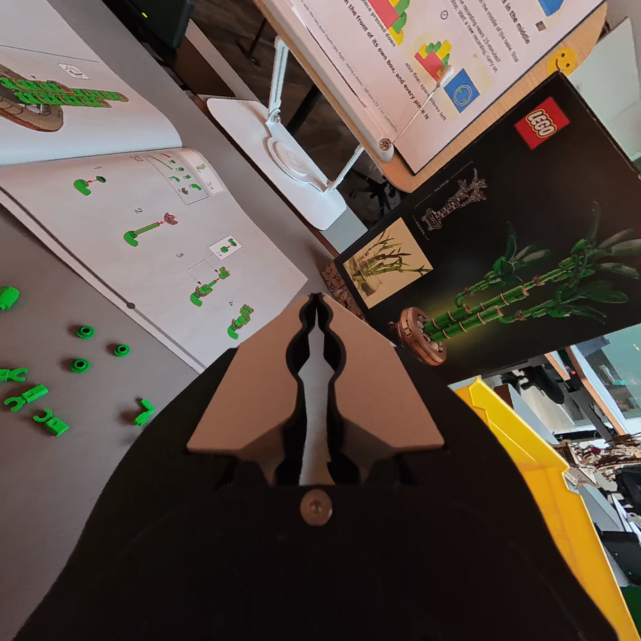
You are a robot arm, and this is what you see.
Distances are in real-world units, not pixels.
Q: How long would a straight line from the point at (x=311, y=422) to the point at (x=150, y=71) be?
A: About 42.2cm.
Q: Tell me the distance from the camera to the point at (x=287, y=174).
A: About 40.3cm.
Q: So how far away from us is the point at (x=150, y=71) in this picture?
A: About 30.5cm.
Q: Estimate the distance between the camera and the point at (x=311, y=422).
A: About 23.7cm.
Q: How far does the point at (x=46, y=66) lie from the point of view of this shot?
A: About 21.8cm.
